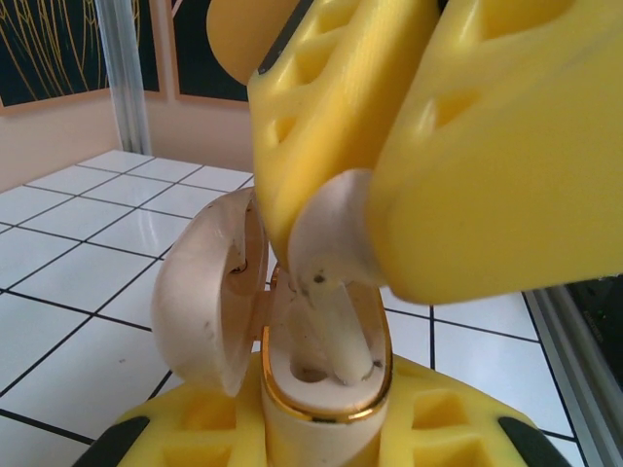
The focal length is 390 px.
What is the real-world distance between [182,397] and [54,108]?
0.702 m

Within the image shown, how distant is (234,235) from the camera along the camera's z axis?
0.213 feet

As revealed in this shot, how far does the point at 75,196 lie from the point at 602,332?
664 millimetres

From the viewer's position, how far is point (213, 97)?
0.709 meters

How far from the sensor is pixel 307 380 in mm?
60

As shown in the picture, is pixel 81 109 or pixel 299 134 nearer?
pixel 299 134

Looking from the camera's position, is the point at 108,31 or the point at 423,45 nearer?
the point at 423,45

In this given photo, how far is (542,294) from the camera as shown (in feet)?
1.396

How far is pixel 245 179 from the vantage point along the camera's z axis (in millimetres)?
655

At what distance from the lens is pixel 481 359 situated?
1.090ft

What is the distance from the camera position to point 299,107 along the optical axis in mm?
57

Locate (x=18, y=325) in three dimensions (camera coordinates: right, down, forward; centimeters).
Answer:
(-25.1, 7.7, 32.8)

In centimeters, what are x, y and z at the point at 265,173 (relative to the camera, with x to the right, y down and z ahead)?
(-0.6, -0.8, 5.2)

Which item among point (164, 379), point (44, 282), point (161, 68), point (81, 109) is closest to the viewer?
point (164, 379)

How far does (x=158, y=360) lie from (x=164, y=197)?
324mm

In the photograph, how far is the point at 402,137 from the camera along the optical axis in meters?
0.039

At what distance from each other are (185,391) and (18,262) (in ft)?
1.458

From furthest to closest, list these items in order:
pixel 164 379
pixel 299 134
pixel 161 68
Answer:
pixel 161 68 → pixel 164 379 → pixel 299 134

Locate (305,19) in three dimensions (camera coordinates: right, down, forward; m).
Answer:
(-0.001, -0.041, 0.074)

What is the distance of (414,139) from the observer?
0.126 feet

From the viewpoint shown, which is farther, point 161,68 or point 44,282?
point 161,68

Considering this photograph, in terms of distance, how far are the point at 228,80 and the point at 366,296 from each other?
0.703 meters
